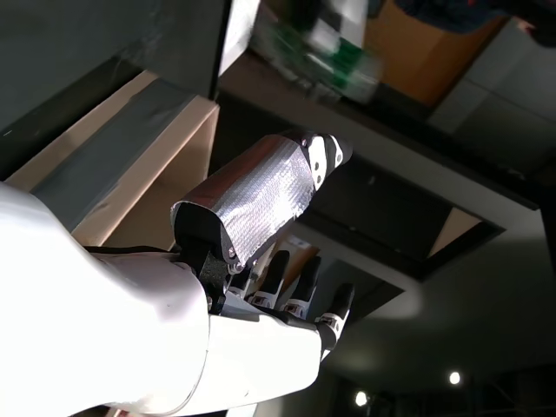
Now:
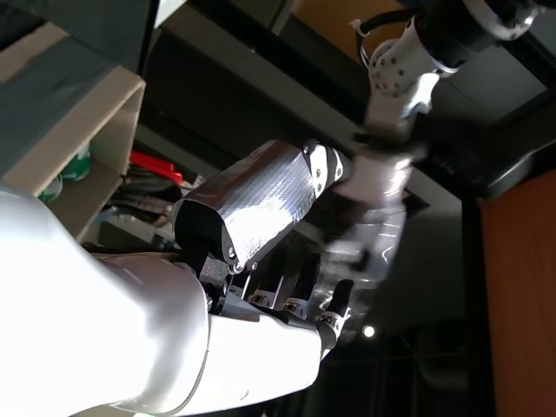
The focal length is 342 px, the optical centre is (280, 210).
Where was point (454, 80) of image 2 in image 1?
[513, 96]
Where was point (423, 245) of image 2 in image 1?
[505, 275]
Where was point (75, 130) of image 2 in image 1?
[167, 145]
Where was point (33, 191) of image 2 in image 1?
[138, 191]
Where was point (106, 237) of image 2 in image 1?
hidden
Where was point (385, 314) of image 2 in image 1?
[468, 356]
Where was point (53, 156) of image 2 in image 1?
[151, 165]
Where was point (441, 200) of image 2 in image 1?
[519, 221]
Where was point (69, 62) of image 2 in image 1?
[160, 96]
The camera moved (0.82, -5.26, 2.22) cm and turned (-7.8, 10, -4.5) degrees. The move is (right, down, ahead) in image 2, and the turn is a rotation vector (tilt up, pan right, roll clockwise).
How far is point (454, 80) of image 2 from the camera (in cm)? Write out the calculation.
In image 1: (513, 96)
Lens distortion: small
Corrected for the turn = (513, 96) rotated by (7.8, -10, 4.5) degrees = (452, 72)
Disparity in y = 72 - 80 = -8 px, too small to triangulate
Depth by eye: about 194.2 cm
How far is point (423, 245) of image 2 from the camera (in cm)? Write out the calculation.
In image 1: (505, 275)
Lens distortion: small
Corrected for the turn = (505, 275) rotated by (7.8, -10, 4.5) degrees = (421, 237)
Disparity in y = 237 - 245 = -8 px, too small to triangulate
Depth by eye: about 263.1 cm
